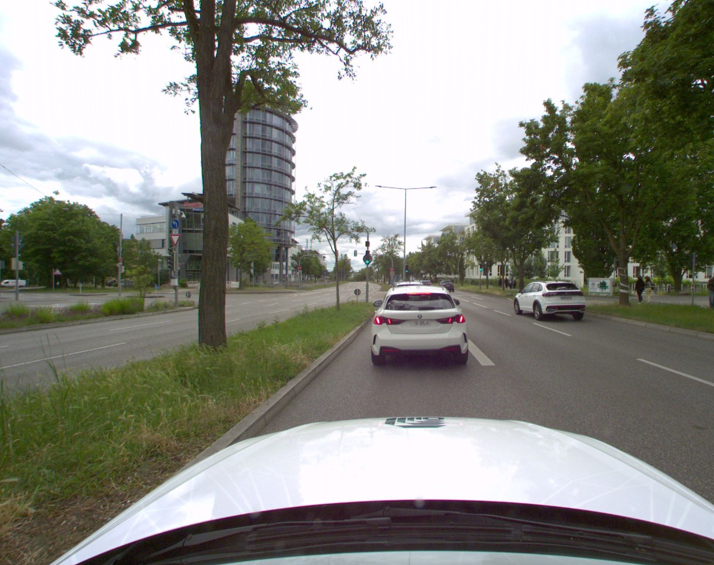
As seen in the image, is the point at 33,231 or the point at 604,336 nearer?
the point at 604,336

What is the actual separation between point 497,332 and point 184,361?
8.13 m

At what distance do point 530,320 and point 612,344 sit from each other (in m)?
5.03

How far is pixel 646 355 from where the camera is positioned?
21.3ft

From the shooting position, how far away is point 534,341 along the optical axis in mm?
8464

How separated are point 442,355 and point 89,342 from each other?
9934 millimetres

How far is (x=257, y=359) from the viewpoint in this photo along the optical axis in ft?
20.1

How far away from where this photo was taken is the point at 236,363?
18.9 ft

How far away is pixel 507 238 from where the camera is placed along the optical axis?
2971cm

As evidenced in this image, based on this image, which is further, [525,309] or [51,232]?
[51,232]

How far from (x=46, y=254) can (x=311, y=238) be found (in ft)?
169

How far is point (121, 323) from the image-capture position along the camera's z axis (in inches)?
656

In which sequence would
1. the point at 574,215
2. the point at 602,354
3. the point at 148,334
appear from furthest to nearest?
1. the point at 574,215
2. the point at 148,334
3. the point at 602,354

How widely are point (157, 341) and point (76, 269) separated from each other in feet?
171

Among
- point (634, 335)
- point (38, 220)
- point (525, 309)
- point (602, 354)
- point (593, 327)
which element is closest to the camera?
point (602, 354)

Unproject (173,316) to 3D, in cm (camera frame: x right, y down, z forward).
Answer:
(-910, 168, 2007)

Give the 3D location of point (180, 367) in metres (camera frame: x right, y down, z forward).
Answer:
(-2.27, 1.11, 5.20)

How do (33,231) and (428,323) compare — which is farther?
(33,231)

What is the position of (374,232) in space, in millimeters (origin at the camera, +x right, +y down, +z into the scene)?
(897, -2186, 16072)

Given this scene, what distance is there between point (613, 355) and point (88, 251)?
203 ft

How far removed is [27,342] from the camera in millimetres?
11691

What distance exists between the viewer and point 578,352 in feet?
22.9

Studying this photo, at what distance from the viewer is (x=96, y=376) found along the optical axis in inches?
202
